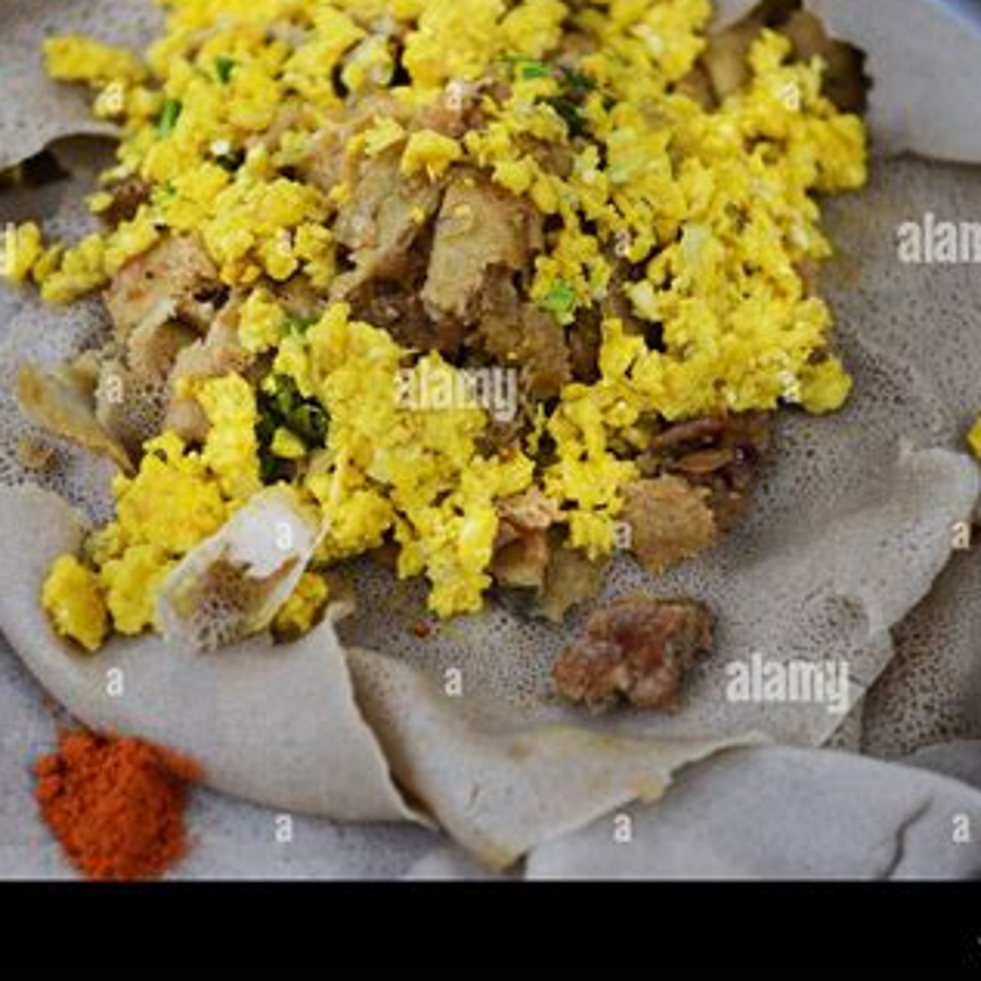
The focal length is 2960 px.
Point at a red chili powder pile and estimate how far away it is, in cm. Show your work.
Location: (116, 803)
Edge pixels: (44, 756), (184, 852)
Size in the image = √((184 - 44)² + (852 - 756)²) = 170 px
Physical size ≈ 3.8 cm
Distance from the camera = focal length · physical size / size in the image = 2960 · 3.8 / 170 = 66.2 cm
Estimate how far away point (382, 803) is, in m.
0.66
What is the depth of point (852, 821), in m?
0.66
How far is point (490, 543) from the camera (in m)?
0.68
